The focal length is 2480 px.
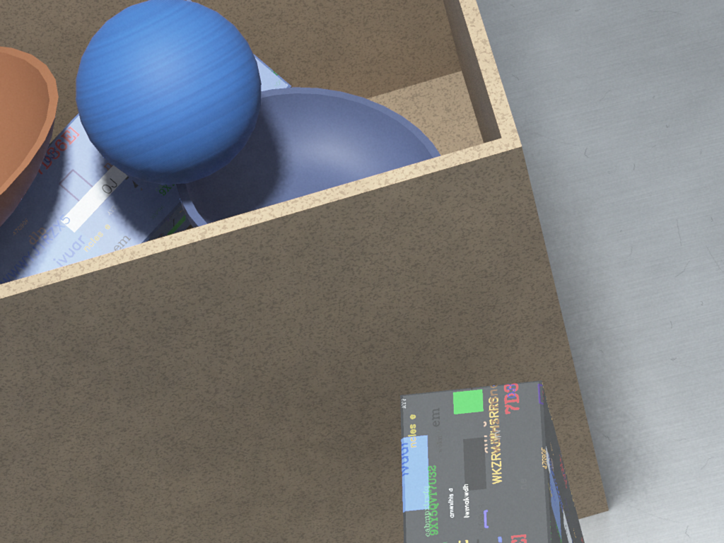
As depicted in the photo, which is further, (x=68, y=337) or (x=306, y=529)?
(x=306, y=529)

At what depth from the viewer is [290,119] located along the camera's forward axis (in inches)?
31.99

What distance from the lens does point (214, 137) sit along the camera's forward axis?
742 millimetres

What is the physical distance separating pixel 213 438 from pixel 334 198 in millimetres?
118

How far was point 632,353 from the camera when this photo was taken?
2.869 feet

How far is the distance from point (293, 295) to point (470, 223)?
0.054 meters

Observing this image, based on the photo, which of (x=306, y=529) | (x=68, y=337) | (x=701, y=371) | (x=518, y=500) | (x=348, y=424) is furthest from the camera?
(x=701, y=371)

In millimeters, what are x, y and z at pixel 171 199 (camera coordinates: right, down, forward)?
(-62, -23, 803)

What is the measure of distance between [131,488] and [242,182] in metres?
0.108

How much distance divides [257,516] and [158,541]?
33 millimetres

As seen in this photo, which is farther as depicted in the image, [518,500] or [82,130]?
[82,130]

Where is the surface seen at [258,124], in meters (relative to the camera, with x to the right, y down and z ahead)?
(-0.034, -0.048, 0.809)

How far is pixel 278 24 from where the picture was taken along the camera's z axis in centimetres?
90.5

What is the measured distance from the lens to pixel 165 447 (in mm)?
749

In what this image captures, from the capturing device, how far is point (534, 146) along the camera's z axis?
0.929 m

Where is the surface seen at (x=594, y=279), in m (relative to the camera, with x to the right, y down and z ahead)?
(0.084, 0.003, 0.893)

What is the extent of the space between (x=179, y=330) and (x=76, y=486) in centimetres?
8.3

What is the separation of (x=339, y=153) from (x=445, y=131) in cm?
13.0

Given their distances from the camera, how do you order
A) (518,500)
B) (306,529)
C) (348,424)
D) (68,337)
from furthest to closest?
(306,529)
(348,424)
(68,337)
(518,500)

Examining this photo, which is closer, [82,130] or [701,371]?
[82,130]

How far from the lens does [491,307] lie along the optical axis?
0.723 meters

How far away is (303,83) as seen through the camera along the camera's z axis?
3.071ft

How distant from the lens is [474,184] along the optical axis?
67.1cm
